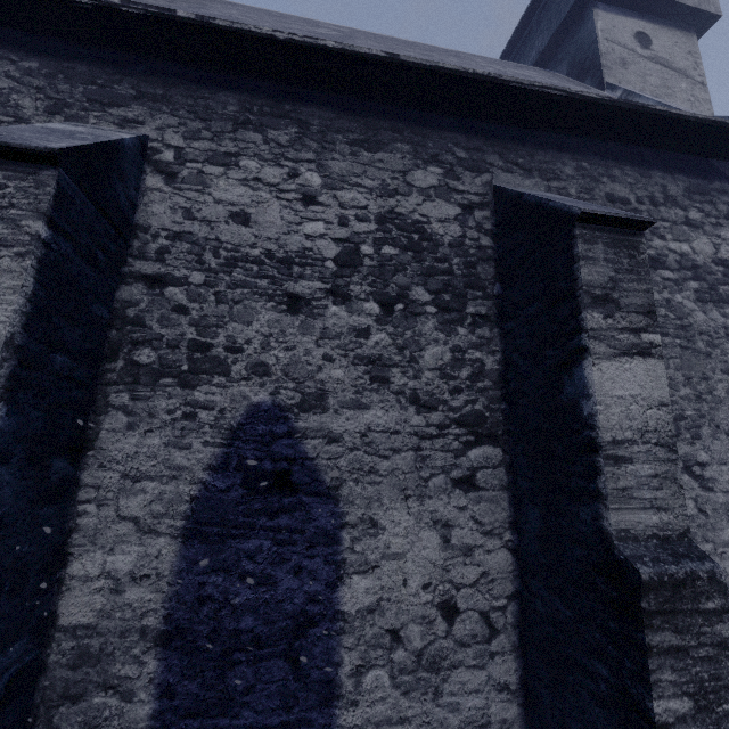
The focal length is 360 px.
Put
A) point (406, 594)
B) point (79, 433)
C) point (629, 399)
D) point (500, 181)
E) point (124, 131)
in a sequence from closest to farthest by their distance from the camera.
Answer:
1. point (629, 399)
2. point (79, 433)
3. point (406, 594)
4. point (124, 131)
5. point (500, 181)

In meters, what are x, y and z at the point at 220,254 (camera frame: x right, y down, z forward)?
(-1.35, -1.03, 3.42)

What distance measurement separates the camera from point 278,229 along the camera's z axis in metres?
3.59

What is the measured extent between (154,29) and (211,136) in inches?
40.9

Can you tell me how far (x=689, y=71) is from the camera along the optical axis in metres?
9.05

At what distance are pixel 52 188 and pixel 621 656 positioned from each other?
461cm

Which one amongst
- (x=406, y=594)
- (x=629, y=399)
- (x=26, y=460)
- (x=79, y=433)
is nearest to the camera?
(x=26, y=460)

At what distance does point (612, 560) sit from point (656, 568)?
23 cm

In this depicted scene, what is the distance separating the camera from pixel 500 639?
10.2 ft

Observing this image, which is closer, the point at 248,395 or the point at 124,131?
the point at 248,395

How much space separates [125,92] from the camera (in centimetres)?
362

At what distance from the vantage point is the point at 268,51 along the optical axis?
3674 mm

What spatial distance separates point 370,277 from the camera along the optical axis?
3650mm

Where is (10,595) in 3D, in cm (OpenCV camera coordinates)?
(-217, 141, 223)

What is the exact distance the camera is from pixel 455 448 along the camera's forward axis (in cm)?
342

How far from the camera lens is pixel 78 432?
110 inches

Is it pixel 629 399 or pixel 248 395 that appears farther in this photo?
pixel 248 395

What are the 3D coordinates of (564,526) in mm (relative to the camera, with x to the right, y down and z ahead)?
(1521, 1235, 2773)

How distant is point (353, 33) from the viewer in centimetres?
818

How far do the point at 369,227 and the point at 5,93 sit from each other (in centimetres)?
359

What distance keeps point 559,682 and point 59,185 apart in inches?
196

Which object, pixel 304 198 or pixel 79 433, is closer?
pixel 79 433

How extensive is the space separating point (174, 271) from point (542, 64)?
1255cm
